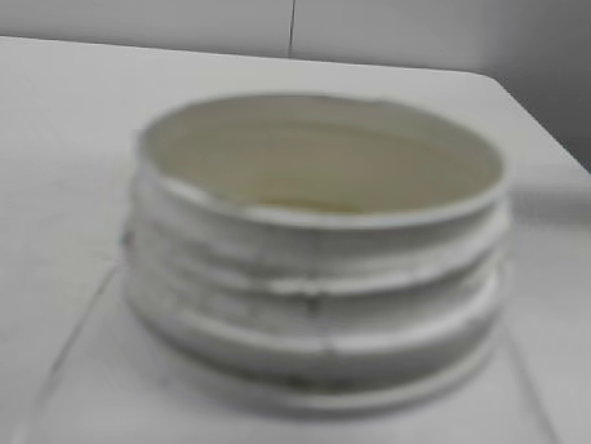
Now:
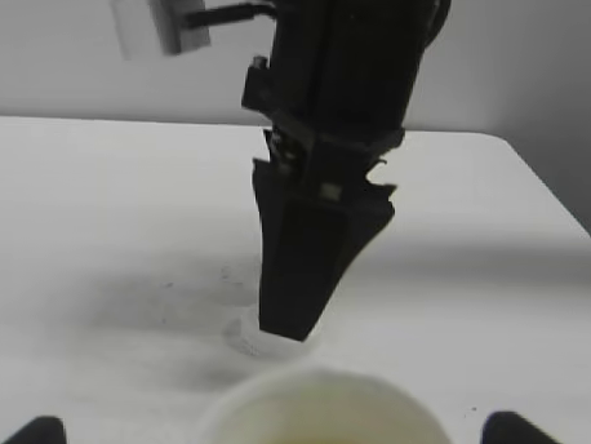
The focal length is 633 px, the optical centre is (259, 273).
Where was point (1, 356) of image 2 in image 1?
out of view
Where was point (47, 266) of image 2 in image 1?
[7, 168]
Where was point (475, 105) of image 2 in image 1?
[465, 40]
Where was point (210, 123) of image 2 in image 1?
[189, 50]
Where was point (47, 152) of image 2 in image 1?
[13, 68]
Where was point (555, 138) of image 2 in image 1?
[544, 79]
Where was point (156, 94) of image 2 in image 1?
[133, 17]
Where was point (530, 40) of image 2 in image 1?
out of view
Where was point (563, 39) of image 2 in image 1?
out of view
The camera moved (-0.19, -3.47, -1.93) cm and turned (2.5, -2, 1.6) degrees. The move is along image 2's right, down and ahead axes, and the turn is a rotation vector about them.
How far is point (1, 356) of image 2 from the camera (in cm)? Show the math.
Match in image 1: out of view, so can't triangulate
Depth ≈ 29.9 cm
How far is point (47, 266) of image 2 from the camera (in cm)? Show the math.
Match in image 1: (7, 168)
Lens distortion: small
With the camera's turn undone = (7, 168) rotated by (-2.5, 2, -1.6) degrees = (31, 204)
Parallax in y = 204 − 266 = -62 px
Pixels from centre = 204 − 273 = -69 px
Depth = (focal length × move down − pixels from centre × move ahead) ÷ parallax = (633 × (-3.47) − (-69) × (-1.93)) ÷ (-62) = (-2196.51 − 133.17) ÷ (-62) = -2329.68 ÷ (-62) = 37.6 cm
